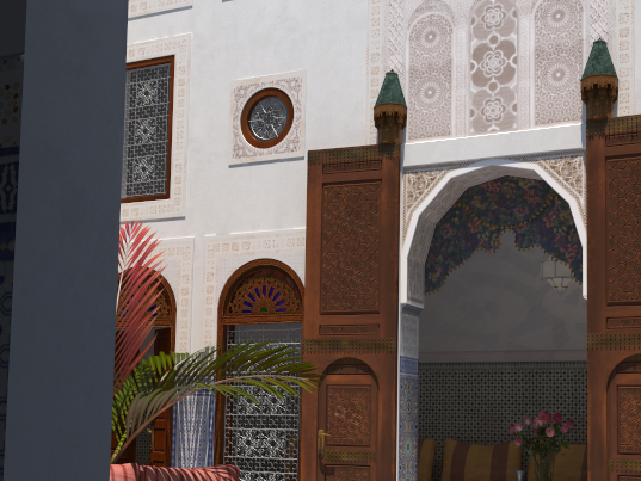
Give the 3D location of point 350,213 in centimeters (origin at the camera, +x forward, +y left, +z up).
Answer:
(614, -17, 16)

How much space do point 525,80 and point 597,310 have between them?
1364mm

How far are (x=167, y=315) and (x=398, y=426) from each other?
5.88 feet

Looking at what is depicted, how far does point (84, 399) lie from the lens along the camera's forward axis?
1.03m

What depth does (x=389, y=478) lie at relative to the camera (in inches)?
227

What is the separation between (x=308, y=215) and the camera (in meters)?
6.24

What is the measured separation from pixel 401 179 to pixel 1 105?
4974mm

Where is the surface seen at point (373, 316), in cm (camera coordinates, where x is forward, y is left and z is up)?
(597, -30, -44)

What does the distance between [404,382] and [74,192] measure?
5.05 metres

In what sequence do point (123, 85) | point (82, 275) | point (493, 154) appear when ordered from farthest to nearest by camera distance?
point (493, 154) → point (123, 85) → point (82, 275)

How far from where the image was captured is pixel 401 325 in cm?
598

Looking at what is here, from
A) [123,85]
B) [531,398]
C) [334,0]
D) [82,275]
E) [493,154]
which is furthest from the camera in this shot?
[531,398]

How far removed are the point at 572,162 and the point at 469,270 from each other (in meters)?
2.71

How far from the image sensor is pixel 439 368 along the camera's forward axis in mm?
8258

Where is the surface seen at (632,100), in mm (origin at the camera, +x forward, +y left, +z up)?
(5562, -1639, 730)

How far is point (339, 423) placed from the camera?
5.96 metres

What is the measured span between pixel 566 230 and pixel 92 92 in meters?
5.08

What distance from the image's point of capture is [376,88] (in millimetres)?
6295

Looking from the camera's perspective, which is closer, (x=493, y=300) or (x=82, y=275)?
(x=82, y=275)

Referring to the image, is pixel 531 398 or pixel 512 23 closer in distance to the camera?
pixel 512 23

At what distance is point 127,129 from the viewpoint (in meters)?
7.31

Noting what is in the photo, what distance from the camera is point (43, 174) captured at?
101 centimetres
